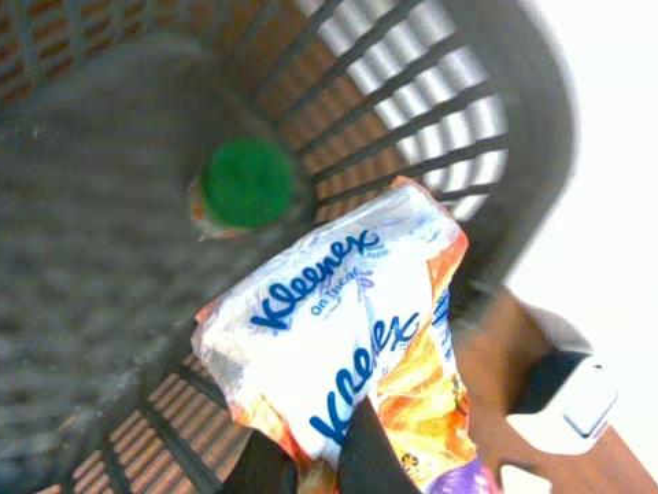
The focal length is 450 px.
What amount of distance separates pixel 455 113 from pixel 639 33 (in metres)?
0.170

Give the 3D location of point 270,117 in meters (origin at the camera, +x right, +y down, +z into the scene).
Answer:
(-0.055, -0.121, 0.416)

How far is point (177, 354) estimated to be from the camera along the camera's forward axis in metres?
0.357

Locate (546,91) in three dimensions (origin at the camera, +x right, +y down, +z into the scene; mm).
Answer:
(119, -86, 244)

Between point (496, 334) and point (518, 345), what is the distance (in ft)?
0.142

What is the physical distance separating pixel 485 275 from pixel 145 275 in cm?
26.0

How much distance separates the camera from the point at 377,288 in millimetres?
90

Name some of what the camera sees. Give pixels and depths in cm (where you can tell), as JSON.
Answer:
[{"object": "green-capped bottle", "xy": [248, 181], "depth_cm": 31.2}, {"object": "dark mesh basket", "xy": [433, 83]}]

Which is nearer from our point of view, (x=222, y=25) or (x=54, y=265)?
(x=54, y=265)

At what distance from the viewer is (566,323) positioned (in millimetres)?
616

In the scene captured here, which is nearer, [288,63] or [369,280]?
[369,280]

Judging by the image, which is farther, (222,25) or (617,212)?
(617,212)

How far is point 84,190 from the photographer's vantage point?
1.112ft

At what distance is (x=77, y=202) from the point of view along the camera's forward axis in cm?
33.6

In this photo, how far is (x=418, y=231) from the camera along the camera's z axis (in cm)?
10.3

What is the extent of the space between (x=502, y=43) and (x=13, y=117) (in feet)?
1.099

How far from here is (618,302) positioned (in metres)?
0.530

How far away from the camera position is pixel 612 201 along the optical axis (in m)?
0.444
